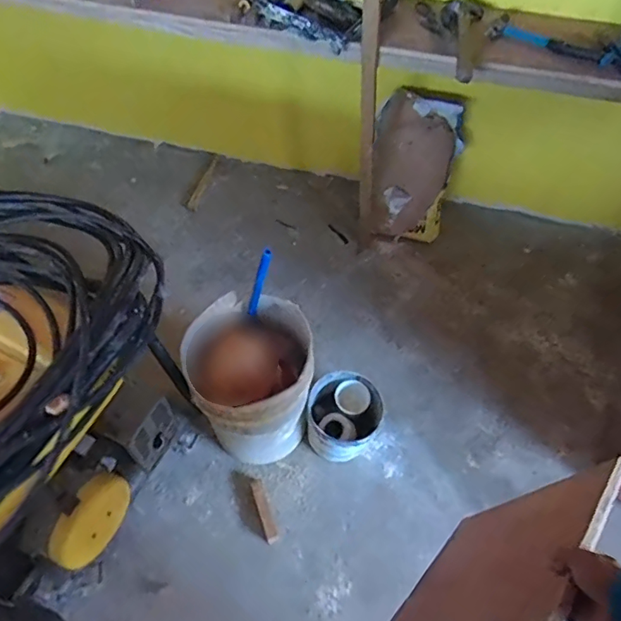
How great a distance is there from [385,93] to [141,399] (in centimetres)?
124.8

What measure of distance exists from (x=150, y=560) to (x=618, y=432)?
1389mm

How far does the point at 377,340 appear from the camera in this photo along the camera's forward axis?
5.483 feet

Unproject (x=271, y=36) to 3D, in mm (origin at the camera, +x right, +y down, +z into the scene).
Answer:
(-104, -730, 1327)

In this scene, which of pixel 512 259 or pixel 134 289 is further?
pixel 512 259

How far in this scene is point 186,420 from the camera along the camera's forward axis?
1374 mm

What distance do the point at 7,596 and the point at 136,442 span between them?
423mm

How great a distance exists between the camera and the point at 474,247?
2.074m

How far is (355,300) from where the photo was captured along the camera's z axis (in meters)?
1.758

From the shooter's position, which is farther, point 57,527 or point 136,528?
point 136,528

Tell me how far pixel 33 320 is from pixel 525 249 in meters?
1.747

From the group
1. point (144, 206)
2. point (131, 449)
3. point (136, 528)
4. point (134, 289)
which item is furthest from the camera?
point (144, 206)

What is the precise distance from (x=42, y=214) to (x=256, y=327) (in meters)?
0.533

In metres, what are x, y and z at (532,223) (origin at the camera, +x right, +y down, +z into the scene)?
(0.877, -0.343, 1.965)

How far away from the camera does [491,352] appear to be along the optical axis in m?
1.720

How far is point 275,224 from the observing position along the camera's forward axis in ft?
6.372

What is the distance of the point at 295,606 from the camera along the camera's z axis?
121.1cm

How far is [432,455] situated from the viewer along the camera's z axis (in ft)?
4.657

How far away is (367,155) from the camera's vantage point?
1605 mm

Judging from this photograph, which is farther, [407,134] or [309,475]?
[407,134]

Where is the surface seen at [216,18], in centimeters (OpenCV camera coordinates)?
(-25.9, -80.6, 137.3)

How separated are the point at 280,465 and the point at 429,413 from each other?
0.466 metres

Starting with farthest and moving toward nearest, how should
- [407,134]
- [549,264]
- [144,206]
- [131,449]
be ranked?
[144,206], [549,264], [407,134], [131,449]
